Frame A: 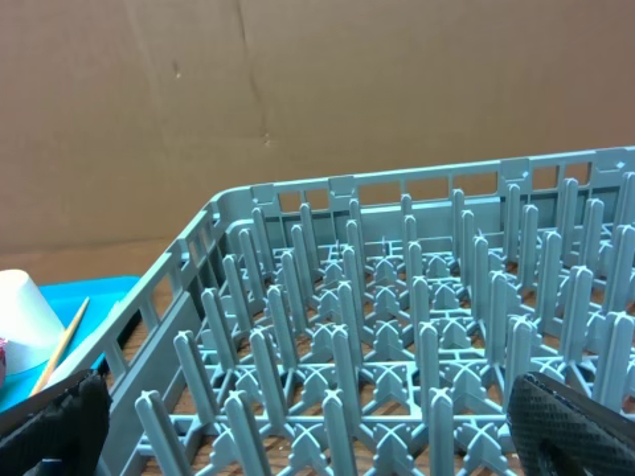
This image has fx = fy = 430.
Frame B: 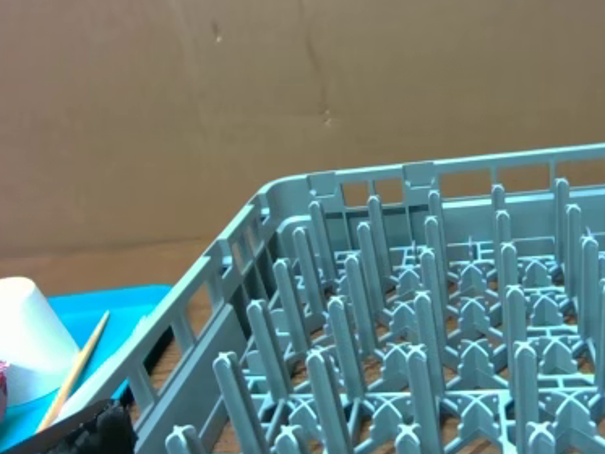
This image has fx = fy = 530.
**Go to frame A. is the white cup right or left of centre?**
Left.

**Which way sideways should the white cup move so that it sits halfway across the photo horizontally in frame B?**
Right.

